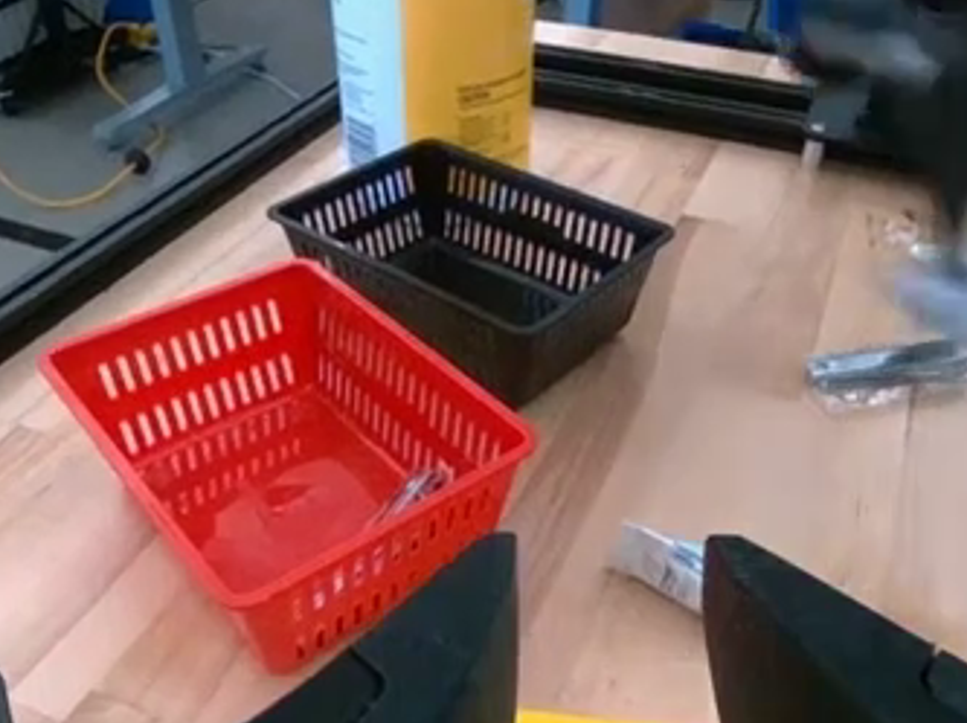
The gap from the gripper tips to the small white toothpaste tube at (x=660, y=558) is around 21 centimetres.
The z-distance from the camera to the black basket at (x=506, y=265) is 49 centimetres.
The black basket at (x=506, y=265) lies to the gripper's left.
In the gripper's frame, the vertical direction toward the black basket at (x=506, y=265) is down.
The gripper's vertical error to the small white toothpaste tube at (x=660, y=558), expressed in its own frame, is 10 centimetres down.
